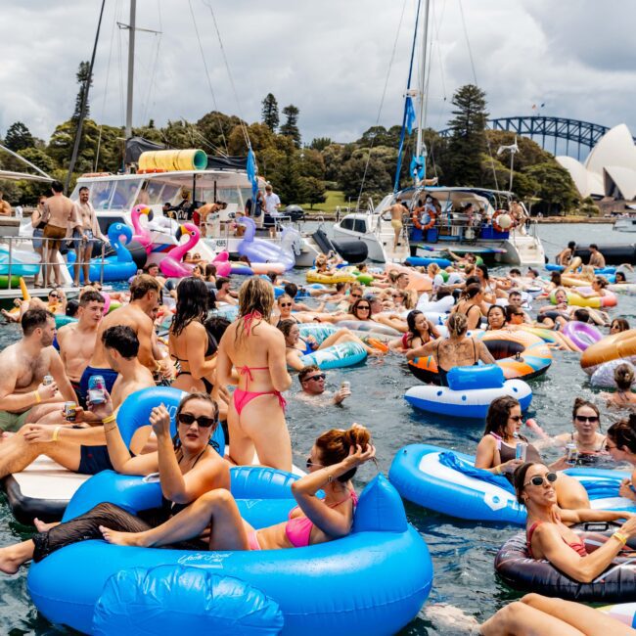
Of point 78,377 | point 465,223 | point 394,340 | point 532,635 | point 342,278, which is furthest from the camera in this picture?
point 465,223

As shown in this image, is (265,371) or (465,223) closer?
(265,371)

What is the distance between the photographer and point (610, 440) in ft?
17.9

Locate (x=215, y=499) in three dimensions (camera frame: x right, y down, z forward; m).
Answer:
(-0.52, 0.93, 4.08)

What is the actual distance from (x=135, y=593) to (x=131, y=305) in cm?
324

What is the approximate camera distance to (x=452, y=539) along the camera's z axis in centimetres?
586

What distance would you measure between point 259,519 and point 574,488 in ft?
7.10

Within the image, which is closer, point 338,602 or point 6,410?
point 338,602

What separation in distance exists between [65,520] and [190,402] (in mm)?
1154

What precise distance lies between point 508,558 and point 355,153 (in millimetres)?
76358

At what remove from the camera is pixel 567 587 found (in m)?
4.50

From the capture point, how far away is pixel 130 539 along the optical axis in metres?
4.19

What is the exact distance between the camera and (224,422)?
6988 mm

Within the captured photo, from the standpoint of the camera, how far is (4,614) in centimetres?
448

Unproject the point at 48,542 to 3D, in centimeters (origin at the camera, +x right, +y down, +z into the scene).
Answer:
(-145, 121, 429)

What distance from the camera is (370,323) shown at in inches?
503

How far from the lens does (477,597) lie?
196 inches

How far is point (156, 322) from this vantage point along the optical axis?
11.9 meters

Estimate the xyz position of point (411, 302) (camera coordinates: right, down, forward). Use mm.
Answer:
(1734, -281, 14773)

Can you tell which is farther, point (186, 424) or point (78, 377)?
point (78, 377)

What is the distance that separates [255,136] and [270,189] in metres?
43.9

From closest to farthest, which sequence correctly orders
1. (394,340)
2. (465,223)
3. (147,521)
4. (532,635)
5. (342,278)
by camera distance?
(532,635), (147,521), (394,340), (342,278), (465,223)

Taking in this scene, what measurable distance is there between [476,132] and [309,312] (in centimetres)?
6759
